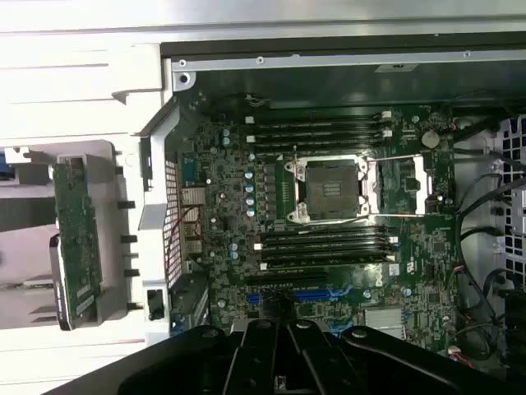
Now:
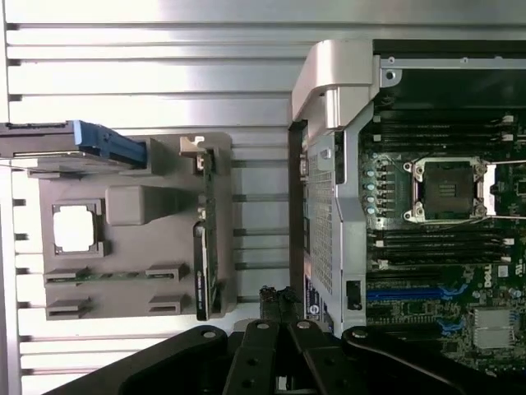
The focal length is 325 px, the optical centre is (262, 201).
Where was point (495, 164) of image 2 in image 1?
[376, 160]
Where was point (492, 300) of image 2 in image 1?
[384, 300]
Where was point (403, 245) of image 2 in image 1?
[288, 247]
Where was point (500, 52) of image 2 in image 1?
[296, 49]
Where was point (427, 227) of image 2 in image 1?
[313, 228]
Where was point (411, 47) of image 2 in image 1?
[202, 48]
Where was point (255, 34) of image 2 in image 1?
[134, 38]
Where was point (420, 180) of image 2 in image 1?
[302, 180]
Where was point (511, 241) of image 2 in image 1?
[395, 239]
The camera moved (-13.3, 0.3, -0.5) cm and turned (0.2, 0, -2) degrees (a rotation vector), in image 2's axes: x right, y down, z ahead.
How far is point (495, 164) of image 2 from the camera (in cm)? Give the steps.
Same point in image 1: (376, 160)
Lens distortion: small
Corrected for the turn = (376, 160) rotated by (-0.2, 0, 2) degrees = (377, 165)
Disparity in x = 377 − 495 = -118 px
Pixels from centre = 377 − 262 = 115 px
Depth = (focal length × move right − pixels from centre × move ahead) ÷ disparity = (325 × (-13.3) − 115 × (-0.5)) ÷ (-118) = (-4322.5 − (-57.5)) ÷ (-118) = -4265 ÷ (-118) = 36.1 cm
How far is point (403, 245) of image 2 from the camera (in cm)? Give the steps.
Same point in image 1: (288, 247)
Lens distortion: small
Corrected for the turn = (288, 247) rotated by (-0.2, 0, 2) degrees = (286, 249)
Disparity in x = 286 − 403 = -117 px
Pixels from centre = 286 − 262 = 24 px
Depth = (focal length × move right − pixels from centre × move ahead) ÷ disparity = (325 × (-13.3) − 24 × (-0.5)) ÷ (-117) = (-4322.5 − (-12)) ÷ (-117) = -4310.5 ÷ (-117) = 36.8 cm
